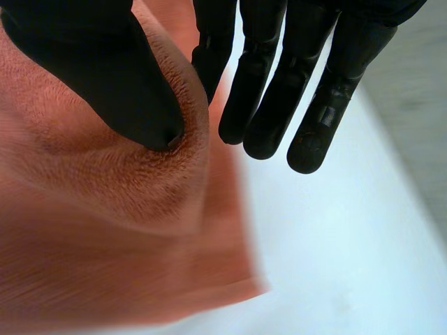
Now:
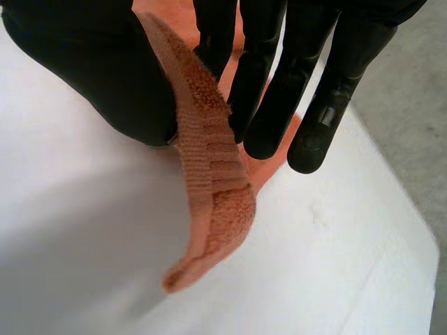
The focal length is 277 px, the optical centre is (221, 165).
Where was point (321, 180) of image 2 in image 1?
[353, 258]
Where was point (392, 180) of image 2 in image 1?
[434, 243]
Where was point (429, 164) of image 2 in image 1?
out of view
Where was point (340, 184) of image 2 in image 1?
[374, 259]
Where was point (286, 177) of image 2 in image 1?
[312, 261]
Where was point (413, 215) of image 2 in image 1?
out of view
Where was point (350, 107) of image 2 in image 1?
[393, 152]
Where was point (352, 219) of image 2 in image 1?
[384, 305]
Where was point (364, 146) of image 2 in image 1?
[405, 202]
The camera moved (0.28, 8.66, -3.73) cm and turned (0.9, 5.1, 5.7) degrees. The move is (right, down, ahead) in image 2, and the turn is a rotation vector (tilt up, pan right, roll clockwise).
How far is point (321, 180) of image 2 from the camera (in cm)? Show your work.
In image 1: (353, 258)
Lens distortion: small
With the camera's turn undone = (353, 258) rotated by (-0.9, -5.1, -5.7) degrees = (333, 247)
Parallax in y = 247 - 180 = 67 px
Pixels from centre = 247 - 165 = 82 px
Depth = (focal length · move down - pixels from centre · move ahead) / parallax = (277 · 8.66 - 82 · (-3.73)) / 67 = (2398.82 - (-305.86)) / 67 = 2704.68 / 67 = 40.4 cm
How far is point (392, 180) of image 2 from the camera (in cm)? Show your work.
In image 1: (434, 243)
Lens distortion: small
With the camera's turn undone = (434, 243) rotated by (-0.9, -5.1, -5.7) degrees = (404, 224)
Parallax in y = 224 - 180 = 44 px
Pixels from centre = 224 - 165 = 59 px
Depth = (focal length · move down - pixels from centre · move ahead) / parallax = (277 · 8.66 - 59 · (-3.73)) / 44 = (2398.82 - (-220.07)) / 44 = 2618.89 / 44 = 59.5 cm
